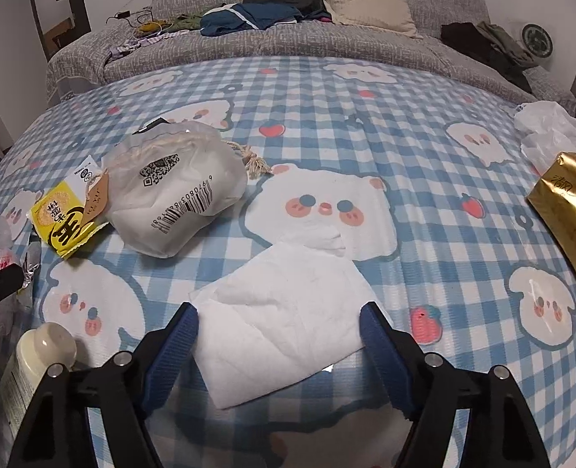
> Where in the image do you see a flat white tissue, and how far from the camera (in cm)? If it isn't there, say "not visible".
(287, 316), 12.0 cm
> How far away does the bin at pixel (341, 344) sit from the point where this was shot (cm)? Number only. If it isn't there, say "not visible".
not visible
> Point to any pouch, then give the depth in cm. If it isn't there, say "not visible".
(177, 193), 12.4 cm
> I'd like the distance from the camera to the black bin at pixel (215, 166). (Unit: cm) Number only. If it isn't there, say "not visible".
not visible
